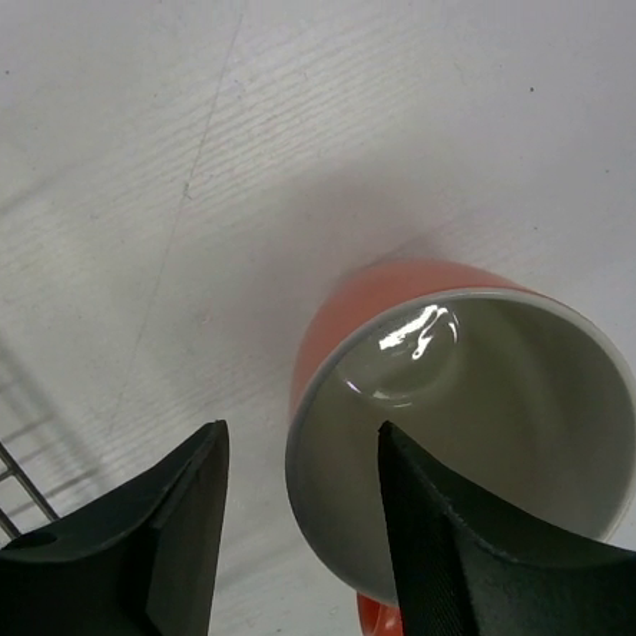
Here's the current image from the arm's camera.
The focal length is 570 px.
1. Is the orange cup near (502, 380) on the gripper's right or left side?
right
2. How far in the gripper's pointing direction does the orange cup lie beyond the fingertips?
0.025 m
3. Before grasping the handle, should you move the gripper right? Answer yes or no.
yes
